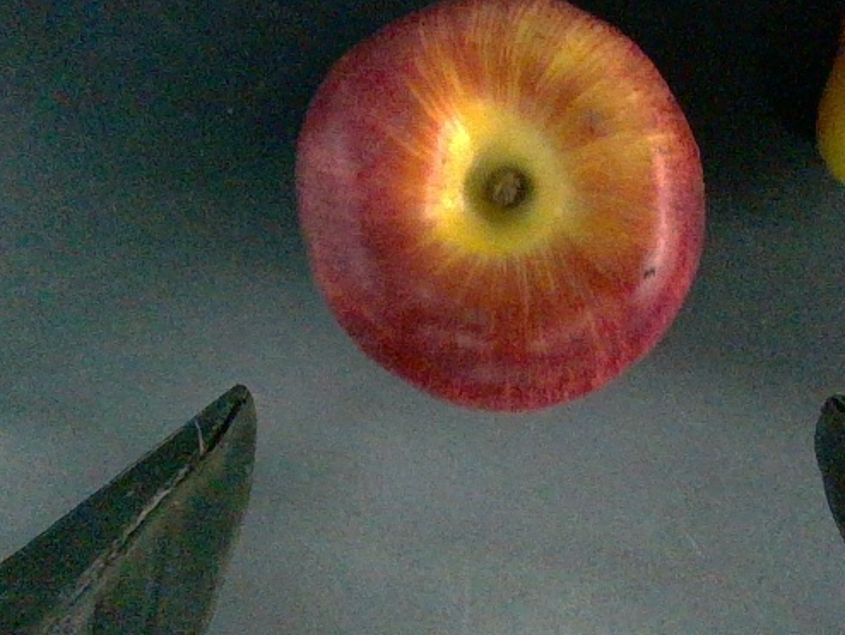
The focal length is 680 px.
the apple located at (500, 177) along-axis offset from the gripper tips: 28 mm
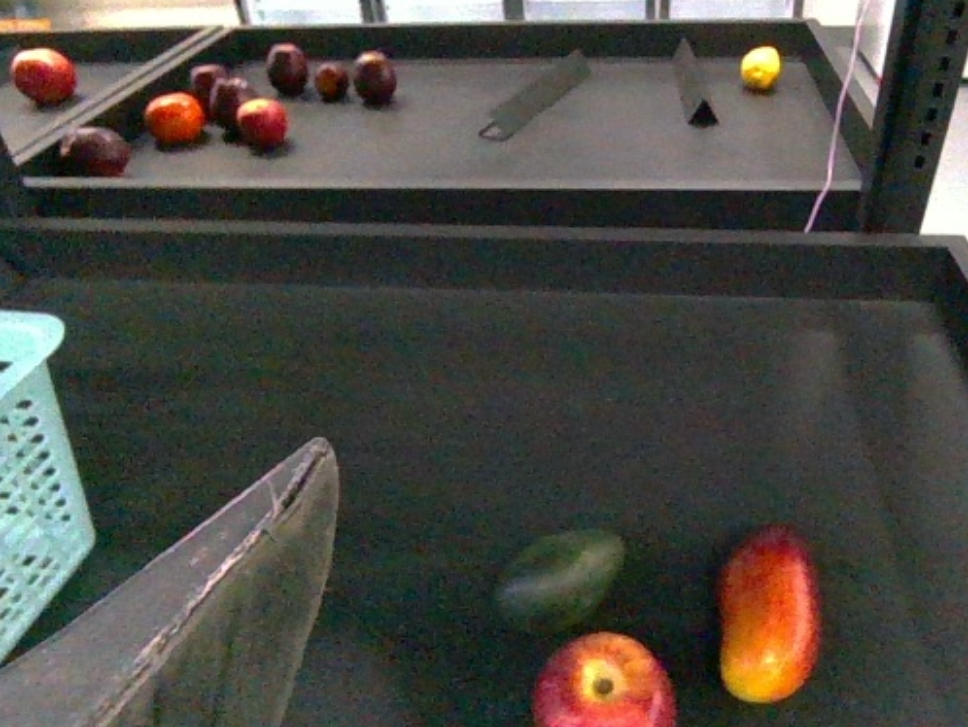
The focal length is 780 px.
the apple located at (605, 702) along-axis offset from the gripper tips: 177 mm
